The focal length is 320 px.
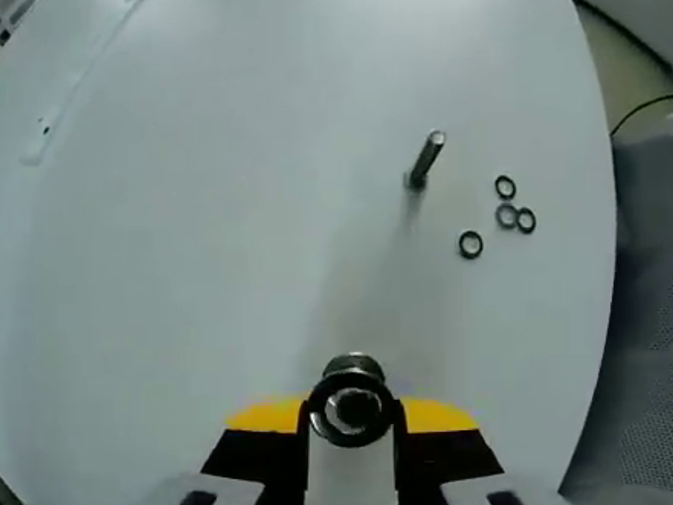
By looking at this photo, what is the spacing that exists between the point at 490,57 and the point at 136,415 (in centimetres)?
42.2

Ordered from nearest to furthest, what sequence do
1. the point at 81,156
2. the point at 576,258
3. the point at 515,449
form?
the point at 515,449
the point at 576,258
the point at 81,156

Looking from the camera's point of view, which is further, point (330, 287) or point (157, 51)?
point (157, 51)

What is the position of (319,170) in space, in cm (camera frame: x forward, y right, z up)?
(21.3, -1.1, 5.6)

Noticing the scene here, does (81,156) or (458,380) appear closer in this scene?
(458,380)

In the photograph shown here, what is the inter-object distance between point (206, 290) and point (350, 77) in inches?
7.52

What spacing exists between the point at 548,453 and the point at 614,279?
0.503 ft

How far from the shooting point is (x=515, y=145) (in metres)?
0.21

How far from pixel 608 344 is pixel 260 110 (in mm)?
339

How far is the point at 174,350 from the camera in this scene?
0.19 m

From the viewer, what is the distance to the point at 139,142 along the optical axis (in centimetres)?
22.3

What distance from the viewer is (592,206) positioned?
0.672ft

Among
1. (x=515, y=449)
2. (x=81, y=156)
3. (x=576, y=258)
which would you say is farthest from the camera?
(x=81, y=156)

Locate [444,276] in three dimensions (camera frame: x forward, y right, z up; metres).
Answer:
(0.199, 0.070, -0.016)

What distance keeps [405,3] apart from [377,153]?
186 millimetres

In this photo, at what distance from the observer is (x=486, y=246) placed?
20.1 cm

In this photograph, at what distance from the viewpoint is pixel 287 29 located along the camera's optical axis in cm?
23.9

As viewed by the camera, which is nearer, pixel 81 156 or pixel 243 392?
pixel 243 392

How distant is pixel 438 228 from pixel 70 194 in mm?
314

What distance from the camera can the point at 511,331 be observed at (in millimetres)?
191

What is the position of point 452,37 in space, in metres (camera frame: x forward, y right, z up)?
(0.235, 0.106, 0.200)

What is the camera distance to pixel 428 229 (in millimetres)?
204

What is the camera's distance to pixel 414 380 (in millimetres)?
188
